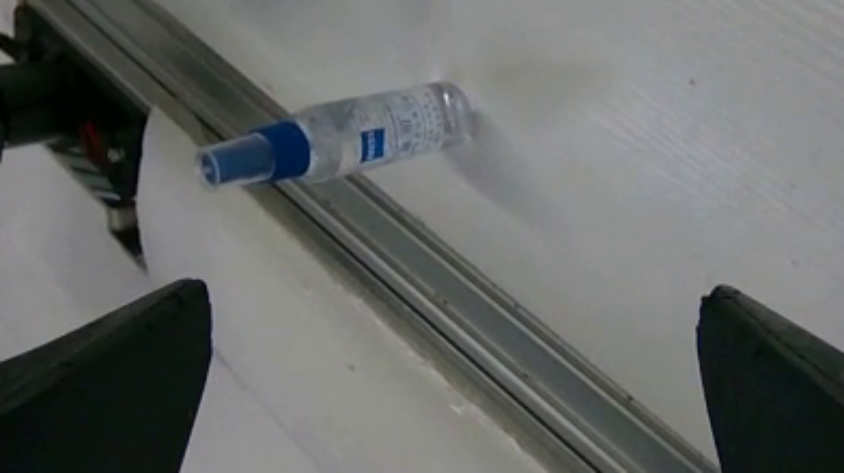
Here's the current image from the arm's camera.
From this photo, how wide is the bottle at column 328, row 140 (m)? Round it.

Approximately 0.03 meters.

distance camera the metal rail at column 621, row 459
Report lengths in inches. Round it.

15 inches.

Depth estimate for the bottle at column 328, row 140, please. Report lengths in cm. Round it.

34 centimeters from the camera.

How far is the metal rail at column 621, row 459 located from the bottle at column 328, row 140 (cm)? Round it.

Roughly 20 centimeters.

